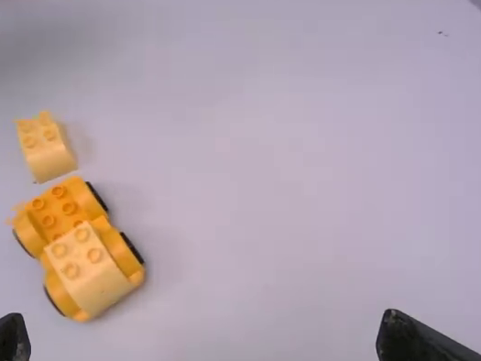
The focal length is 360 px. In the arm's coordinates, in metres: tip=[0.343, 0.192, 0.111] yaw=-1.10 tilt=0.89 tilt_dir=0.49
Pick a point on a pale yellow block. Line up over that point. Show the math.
Pale yellow block: pixel (93, 280)
Going straight down, the gripper lands at: (210, 353)
Gap right in the image ~ -0.069 m
Gap up in the image ~ 0.039 m
Image right, in the arm's axes = (cos(yaw), sin(yaw)) = (cos(-1.10), sin(-1.10)) = (0.454, -0.891)
Image up, in the arm's axes = (-sin(yaw), cos(yaw)) = (0.891, 0.454)
Move = gap right * image right + gap up * image up = -0.069 * (0.454, -0.891) + 0.039 * (0.891, 0.454) = (0.003, 0.079) m
New position = tip + move = (0.343, 0.192) + (0.003, 0.079) = (0.346, 0.271) m
Length of the move = sqrt(0.003**2 + 0.079**2) = 0.079 m
Lined up already (within 0.02 m)? 0.079 >= 0.02, so no
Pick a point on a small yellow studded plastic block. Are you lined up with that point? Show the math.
Small yellow studded plastic block: pixel (50, 159)
Going straight down, the gripper lands at: (210, 353)
Gap right in the image ~ -0.120 m
Gap up in the image ~ 0.135 m
Image right, in the arm's axes = (cos(yaw), sin(yaw)) = (cos(-1.10), sin(-1.10)) = (0.454, -0.891)
Image up, in the arm's axes = (-sin(yaw), cos(yaw)) = (0.891, 0.454)
Move = gap right * image right + gap up * image up = -0.120 * (0.454, -0.891) + 0.135 * (0.891, 0.454) = (0.066, 0.168) m
New position = tip + move = (0.343, 0.192) + (0.066, 0.168) = (0.409, 0.360) m
Length of the move = sqrt(0.066**2 + 0.168**2) = 0.180 m
Lined up (within 0.02 m)? 0.180 >= 0.02, so no
